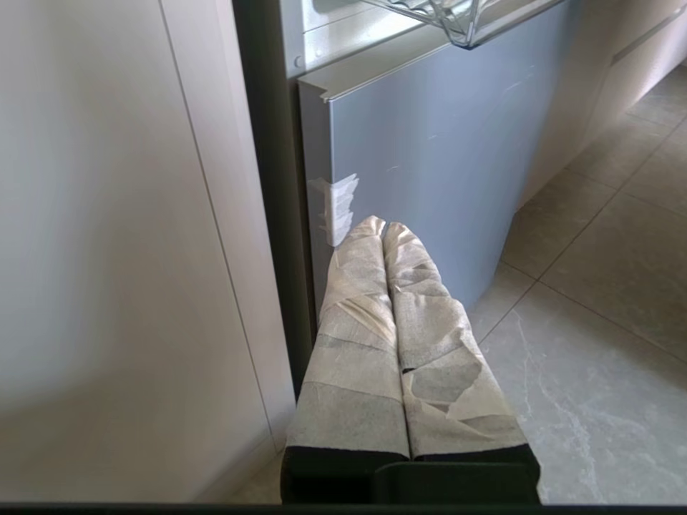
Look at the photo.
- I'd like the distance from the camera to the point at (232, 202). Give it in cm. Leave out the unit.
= 54.1
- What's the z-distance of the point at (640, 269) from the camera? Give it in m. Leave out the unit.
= 1.413
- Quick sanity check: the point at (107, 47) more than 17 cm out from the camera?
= yes
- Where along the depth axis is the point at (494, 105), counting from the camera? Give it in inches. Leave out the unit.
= 29.0
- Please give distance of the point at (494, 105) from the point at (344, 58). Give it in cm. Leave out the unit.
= 31.6
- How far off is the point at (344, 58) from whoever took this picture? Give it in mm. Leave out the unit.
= 523
